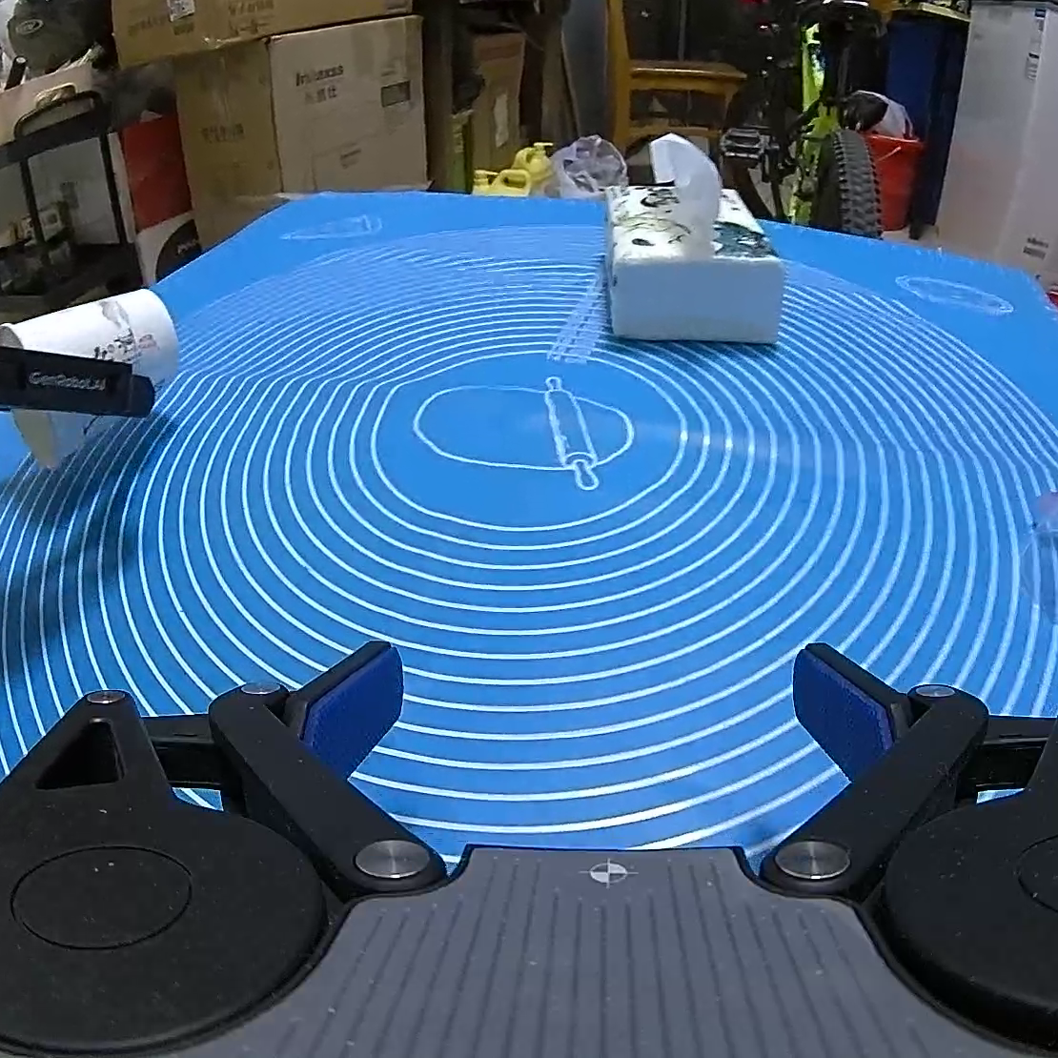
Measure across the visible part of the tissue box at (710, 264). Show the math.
Actual span ≈ 9.1 cm
Opposite edges: (607, 262), (783, 267)
Span in pixels = √((783 − 607)² + (267 − 262)²) = 176 px
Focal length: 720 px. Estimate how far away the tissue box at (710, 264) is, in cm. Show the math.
Depth = focal length × actual span / span in pixels = 720 × 9.1 / 176 = 37.2 cm
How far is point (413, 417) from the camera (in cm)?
31.8
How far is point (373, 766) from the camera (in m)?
0.184
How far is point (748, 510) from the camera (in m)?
0.275
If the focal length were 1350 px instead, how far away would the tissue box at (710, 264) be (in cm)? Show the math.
Depth = focal length × actual span / span in pixels = 1350 × 9.1 / 176 = 69.8 cm
